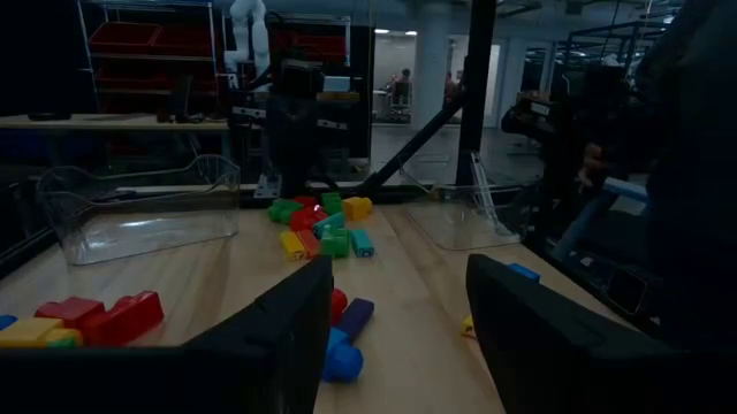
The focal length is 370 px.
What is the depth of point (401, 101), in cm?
438.7
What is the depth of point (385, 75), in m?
4.310
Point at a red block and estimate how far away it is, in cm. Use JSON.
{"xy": [119, 326], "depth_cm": 34.8}
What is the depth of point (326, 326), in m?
0.094
